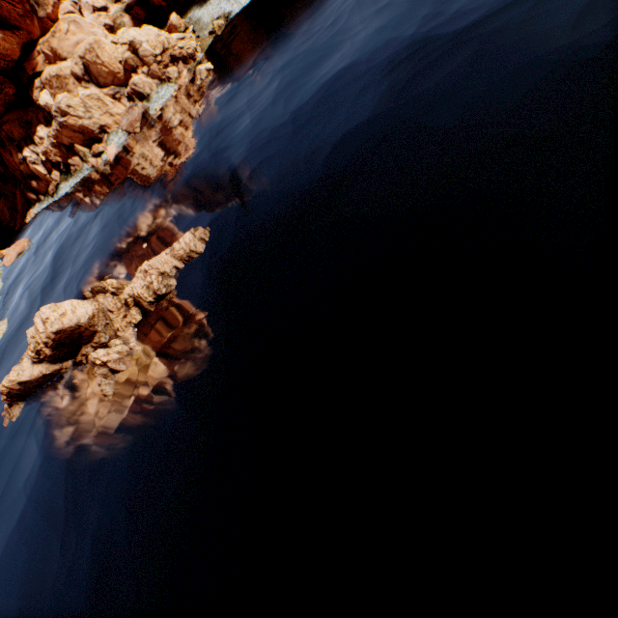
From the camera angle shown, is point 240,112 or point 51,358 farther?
point 240,112

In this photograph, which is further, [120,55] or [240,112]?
[120,55]

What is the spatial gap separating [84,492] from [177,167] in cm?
2202

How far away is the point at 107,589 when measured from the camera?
9.62 metres

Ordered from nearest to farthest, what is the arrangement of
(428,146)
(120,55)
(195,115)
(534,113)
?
(534,113) → (428,146) → (195,115) → (120,55)

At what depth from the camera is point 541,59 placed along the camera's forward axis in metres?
10.3

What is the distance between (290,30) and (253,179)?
17.9m

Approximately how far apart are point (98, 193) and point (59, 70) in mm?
19412

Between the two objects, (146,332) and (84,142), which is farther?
(84,142)

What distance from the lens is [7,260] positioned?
42250 millimetres

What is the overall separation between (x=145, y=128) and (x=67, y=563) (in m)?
41.3

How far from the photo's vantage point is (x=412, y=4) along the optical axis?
1656cm

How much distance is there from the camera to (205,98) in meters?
29.0

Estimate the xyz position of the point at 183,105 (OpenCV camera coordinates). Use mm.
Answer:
(-13039, -21194, 32219)

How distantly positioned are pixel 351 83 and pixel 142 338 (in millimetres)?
16892

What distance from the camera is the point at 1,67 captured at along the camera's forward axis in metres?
41.5

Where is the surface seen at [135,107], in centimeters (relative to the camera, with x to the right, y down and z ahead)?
(-2028, -2356, 3616)

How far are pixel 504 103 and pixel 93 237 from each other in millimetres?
31109

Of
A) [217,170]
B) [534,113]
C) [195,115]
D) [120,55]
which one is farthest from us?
[120,55]

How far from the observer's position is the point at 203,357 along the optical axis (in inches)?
482

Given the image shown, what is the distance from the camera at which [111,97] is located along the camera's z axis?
133ft

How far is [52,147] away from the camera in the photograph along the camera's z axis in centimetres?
4341

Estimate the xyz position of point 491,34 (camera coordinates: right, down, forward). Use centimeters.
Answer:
(717, -1083, 1218)
